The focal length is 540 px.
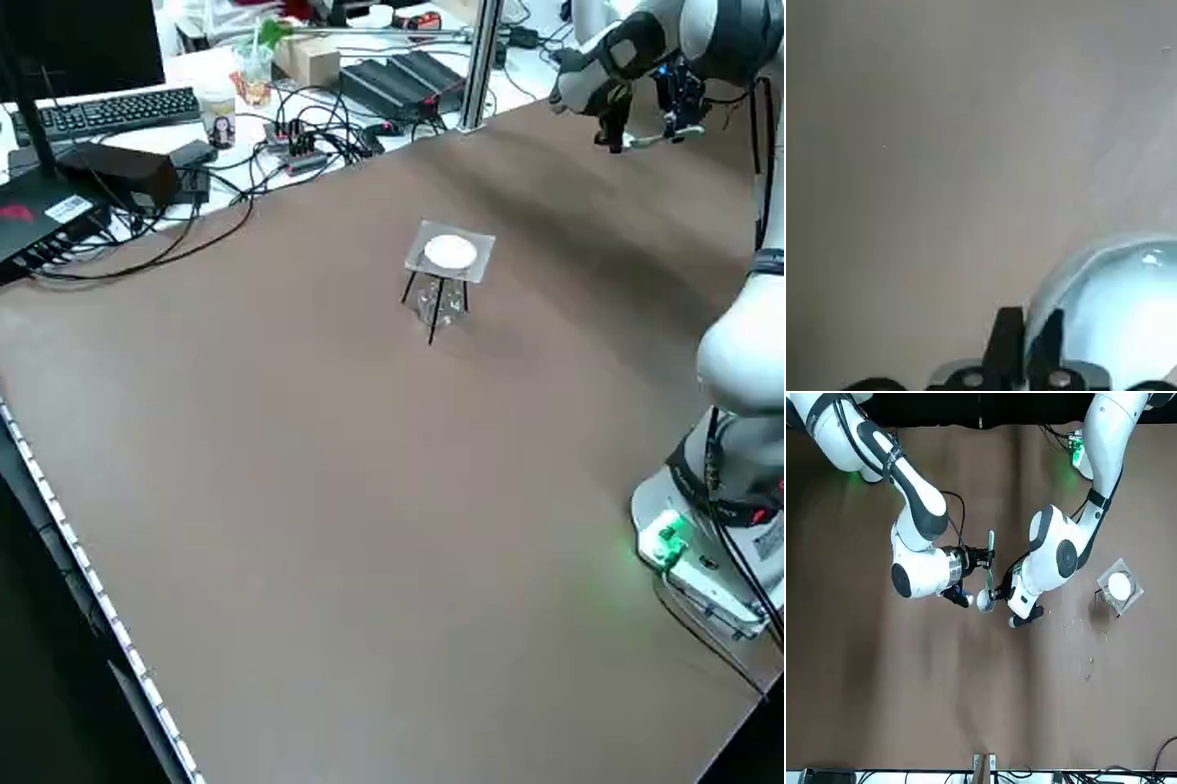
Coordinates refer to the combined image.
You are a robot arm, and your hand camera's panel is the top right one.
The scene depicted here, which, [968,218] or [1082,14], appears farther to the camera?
[968,218]

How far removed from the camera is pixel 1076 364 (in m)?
0.126

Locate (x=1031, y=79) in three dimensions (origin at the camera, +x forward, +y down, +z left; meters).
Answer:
(0.286, -0.062, -0.027)

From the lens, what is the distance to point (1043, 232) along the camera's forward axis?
13.08 inches

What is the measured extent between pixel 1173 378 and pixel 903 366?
0.234 metres

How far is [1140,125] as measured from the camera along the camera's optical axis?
1.047 ft

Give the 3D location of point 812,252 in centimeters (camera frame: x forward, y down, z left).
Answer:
(29.3, 2.9, 8.5)

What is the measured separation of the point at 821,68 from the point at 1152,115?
7.44 inches

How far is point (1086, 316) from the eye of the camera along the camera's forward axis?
0.500 feet

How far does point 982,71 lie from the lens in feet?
0.905

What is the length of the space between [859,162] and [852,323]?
97mm

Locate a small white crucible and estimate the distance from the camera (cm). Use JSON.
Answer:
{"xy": [1137, 296], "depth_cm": 14.9}

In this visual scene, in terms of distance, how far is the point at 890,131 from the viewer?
0.905 ft

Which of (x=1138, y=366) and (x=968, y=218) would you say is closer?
(x=1138, y=366)

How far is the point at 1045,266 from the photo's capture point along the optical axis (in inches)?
13.55

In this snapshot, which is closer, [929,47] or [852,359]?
[929,47]

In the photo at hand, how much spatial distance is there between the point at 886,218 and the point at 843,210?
0.022 metres

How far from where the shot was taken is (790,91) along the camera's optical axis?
10.02 inches
